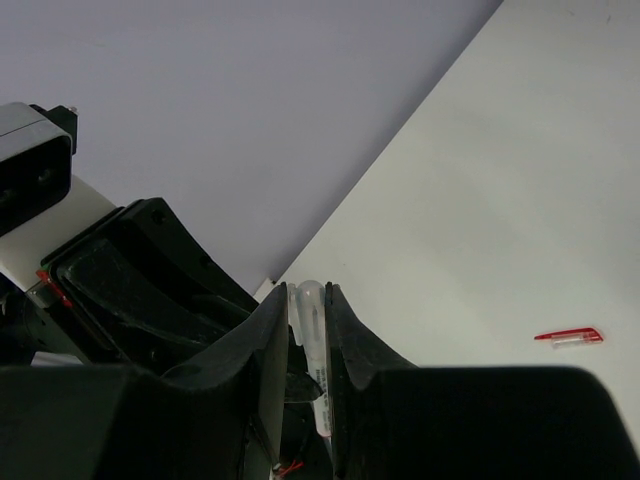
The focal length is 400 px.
So how far away from us is the spot at column 584, row 263 in this picture in m?
Maybe 0.338 m.
Estimate the distance that separates the spot at column 100, row 342 and the spot at column 561, row 333. Answer in m.
0.339 m or so.
Please tell me the depth of the spot at column 341, row 171 as seen from the camera. Answer in m.
Roughly 0.645 m from the viewpoint.
Please verify whether the lens is less than 0.24 m from the spot at column 502, row 24.
No
